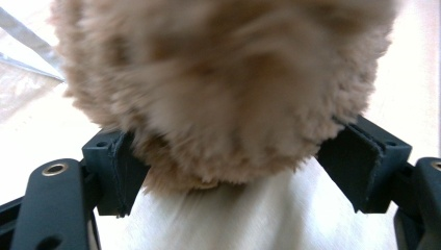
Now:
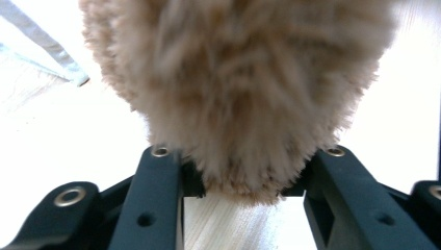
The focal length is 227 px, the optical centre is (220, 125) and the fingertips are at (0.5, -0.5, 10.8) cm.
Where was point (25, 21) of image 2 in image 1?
[10, 21]
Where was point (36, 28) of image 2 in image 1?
[23, 28]
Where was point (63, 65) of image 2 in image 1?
[54, 65]
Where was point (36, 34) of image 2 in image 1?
[24, 35]
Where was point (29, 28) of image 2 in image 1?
[16, 29]
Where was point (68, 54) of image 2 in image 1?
[57, 54]
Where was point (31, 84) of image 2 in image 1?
[29, 89]
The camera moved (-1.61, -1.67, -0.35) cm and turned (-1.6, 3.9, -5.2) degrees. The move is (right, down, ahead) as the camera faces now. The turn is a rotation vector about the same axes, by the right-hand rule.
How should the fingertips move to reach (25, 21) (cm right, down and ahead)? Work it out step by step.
Same point in image 1: (10, 21)
Lens distortion: small
Without the rotation = (10, 21) rotated by (1.6, -3.9, 5.2) degrees = (-12, -15)
Shift in x = -12 − 25 = -37 px
Pixels from centre = -12 − 220 = -232 px
Depth = (focal length × move right − pixels from centre × move ahead) ÷ shift = (227 × (-1.61) − (-232) × (-0.35)) ÷ (-37) = (-365.47 − 81.2) ÷ (-37) = -446.67 ÷ (-37) = 12.1 cm
Right of the camera = (x − centre x) × depth ÷ focal length = (25 − 220) × 12.1 ÷ 227 = -10.4 cm
Down from the camera = (y − centre y) × depth ÷ focal length = (21 − 125) × 12.1 ÷ 227 = -5.5 cm
From the fingertips = (right, down, depth) − fingertips = (-10.4, -5.5, 12.1) − (0.5, -0.5, 10.8) = (-10.9, -5.0, 1.3) cm
Between the fingers? no
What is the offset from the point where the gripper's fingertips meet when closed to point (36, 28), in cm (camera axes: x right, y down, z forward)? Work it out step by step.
Same point in image 1: (23, 28)
Lens distortion: small
Without the rotation = (23, 28) rotated by (1.6, -3.9, 5.2) degrees = (2, -6)
Shift in x = 2 − 36 = -34 px
Pixels from centre = 2 − 220 = -218 px
Depth = (focal length × move right − pixels from centre × move ahead) ÷ shift = (227 × (-1.61) − (-218) × (-0.35)) ÷ (-34) = (-365.47 − 76.3) ÷ (-34) = -441.77 ÷ (-34) = 13.0 cm
Right of the camera ≈ -10.7 cm
Down from the camera ≈ -5.6 cm
From the fingertips = (right, down, depth) − fingertips = (-10.7, -5.6, 13.0) − (0.5, -0.5, 10.8) = (-11.2, -5.1, 2.2) cm
Between the fingers? no
